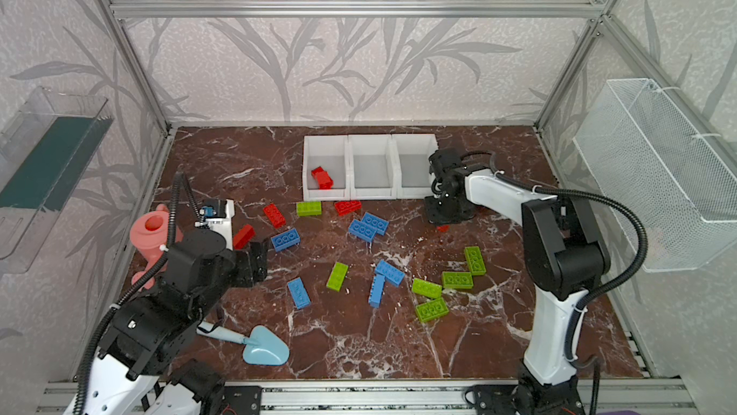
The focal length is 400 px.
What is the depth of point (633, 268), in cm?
51.1
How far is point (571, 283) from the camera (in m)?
0.540
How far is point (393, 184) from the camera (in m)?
1.023
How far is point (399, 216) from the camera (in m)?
1.026
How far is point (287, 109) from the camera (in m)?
1.236
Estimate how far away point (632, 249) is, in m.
0.750
